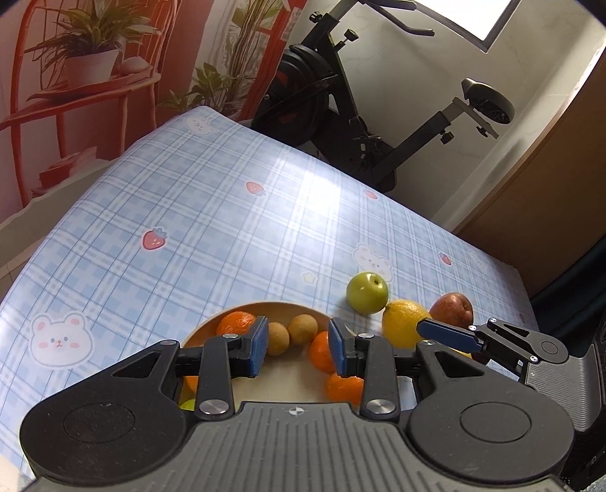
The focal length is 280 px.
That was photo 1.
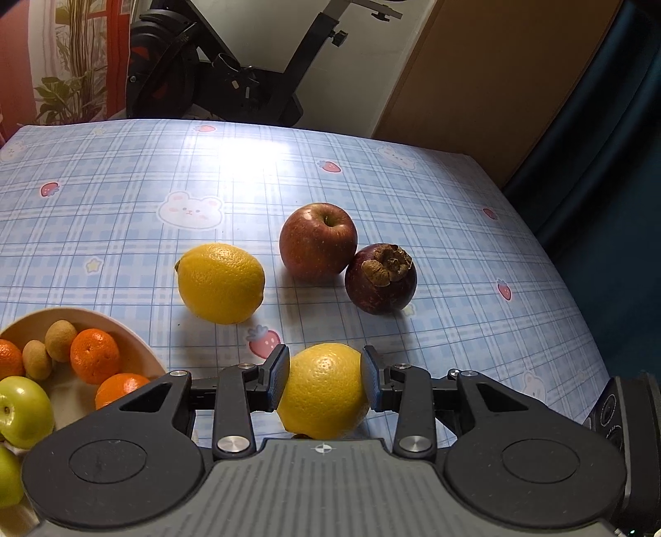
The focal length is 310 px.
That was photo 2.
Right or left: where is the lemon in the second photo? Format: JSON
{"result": "left"}
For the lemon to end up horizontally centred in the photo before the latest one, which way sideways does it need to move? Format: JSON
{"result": "left"}
